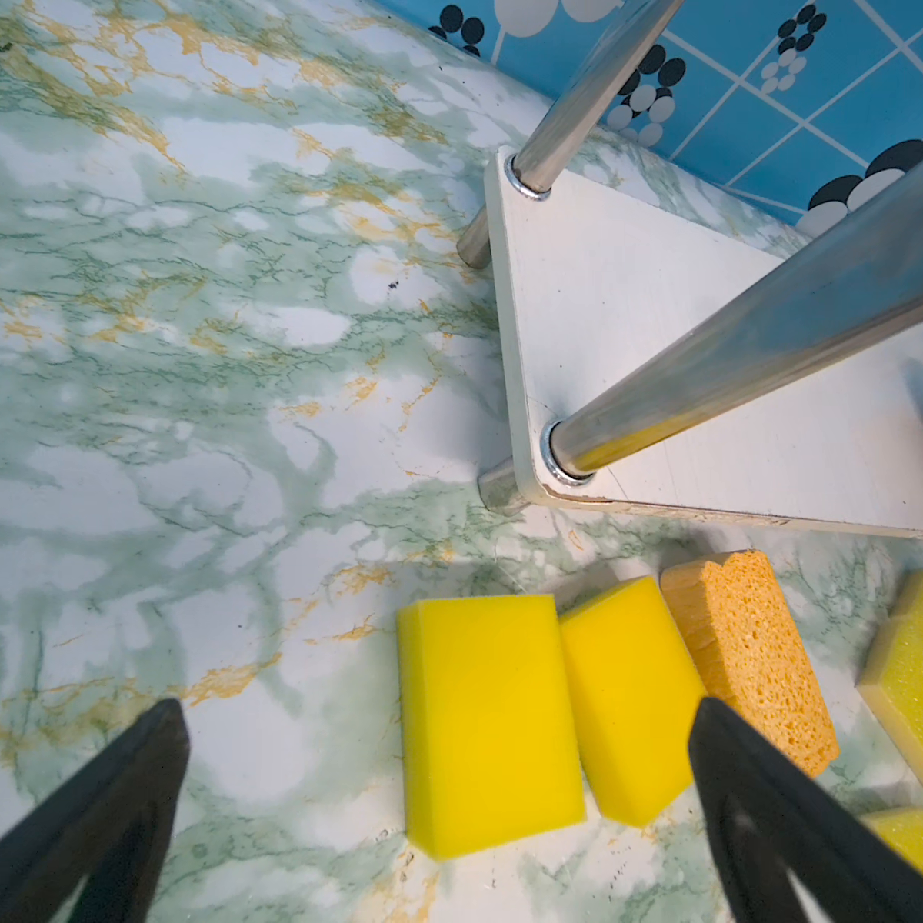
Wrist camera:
<question>What lateral offset do the fingertips have to make up to be aligned with the small yellow sponge at pixel [637, 690]?
A) right: 0.101 meters B) left: 0.101 meters</question>
<answer>A</answer>
<question>Along the approach axis only, how far from the fingertips to the small yellow sponge at pixel [637, 690]?
A) 0.074 meters B) 0.049 meters C) 0.033 meters D) 0.111 meters</question>
<answer>D</answer>
